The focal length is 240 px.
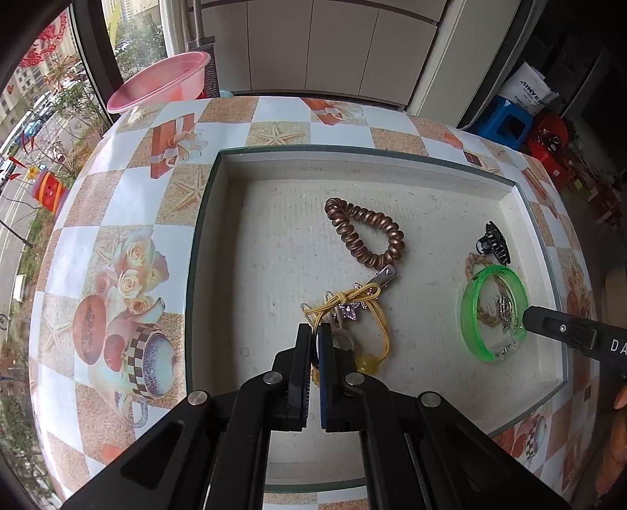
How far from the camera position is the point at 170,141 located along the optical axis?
7.42 inches

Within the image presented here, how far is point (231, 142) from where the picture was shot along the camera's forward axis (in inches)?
7.81

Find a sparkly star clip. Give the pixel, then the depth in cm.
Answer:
(349, 312), 14.3 cm

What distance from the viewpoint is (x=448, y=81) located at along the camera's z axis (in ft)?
2.494

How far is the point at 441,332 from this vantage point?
0.147 meters

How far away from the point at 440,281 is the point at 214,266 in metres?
0.156

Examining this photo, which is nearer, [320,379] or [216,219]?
[320,379]

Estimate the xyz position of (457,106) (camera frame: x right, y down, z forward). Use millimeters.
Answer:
(730, -837, 886)

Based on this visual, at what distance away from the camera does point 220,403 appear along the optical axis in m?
0.069

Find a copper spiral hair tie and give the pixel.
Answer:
(366, 232)

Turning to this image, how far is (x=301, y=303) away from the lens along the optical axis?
0.484ft

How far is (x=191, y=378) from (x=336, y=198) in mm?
135

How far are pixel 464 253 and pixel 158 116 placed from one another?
1.167 feet

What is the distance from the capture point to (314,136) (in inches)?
8.27

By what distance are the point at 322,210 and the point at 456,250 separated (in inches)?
4.45

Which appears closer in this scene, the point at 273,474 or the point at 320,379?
the point at 320,379

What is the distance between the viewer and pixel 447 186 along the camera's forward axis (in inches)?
7.61

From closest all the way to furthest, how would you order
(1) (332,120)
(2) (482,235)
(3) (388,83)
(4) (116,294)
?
(4) (116,294) < (2) (482,235) < (1) (332,120) < (3) (388,83)

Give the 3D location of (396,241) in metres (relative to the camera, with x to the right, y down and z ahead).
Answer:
(0.052, -0.018, 0.151)
